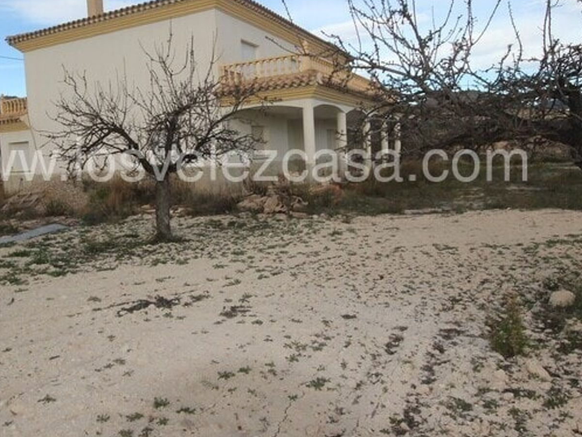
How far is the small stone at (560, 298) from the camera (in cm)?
409.0
